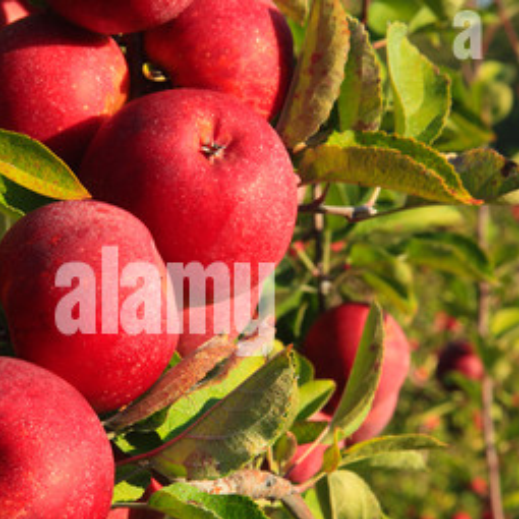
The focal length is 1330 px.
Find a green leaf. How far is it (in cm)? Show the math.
Pixel: (385, 165)
Edge pixels: (304, 151), (479, 202)
Size in pixels = √((479 − 304)² + (202 − 151)²) = 182 px
Actual size ≈ 7.1 cm
Distance = focal length × actual size / size in pixels = 1330 × 7.1 / 182 = 51.9 cm
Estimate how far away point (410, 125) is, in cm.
58.1
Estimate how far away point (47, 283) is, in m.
0.468
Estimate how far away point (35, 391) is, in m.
0.458
